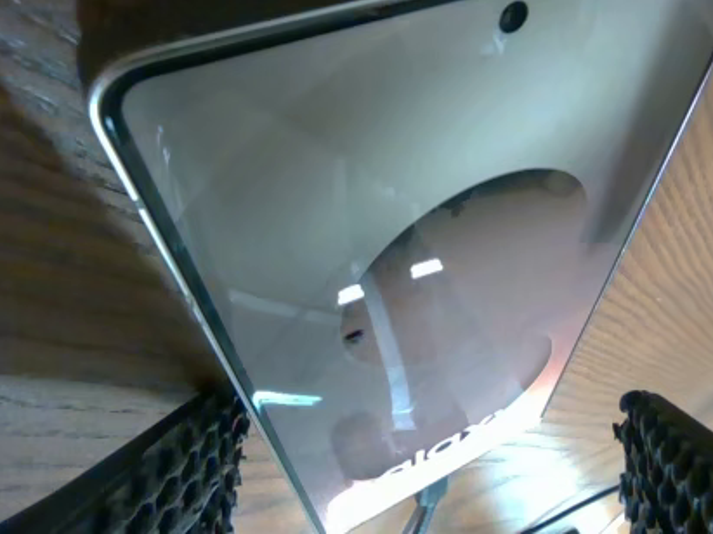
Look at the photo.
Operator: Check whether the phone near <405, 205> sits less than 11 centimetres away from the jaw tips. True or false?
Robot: true
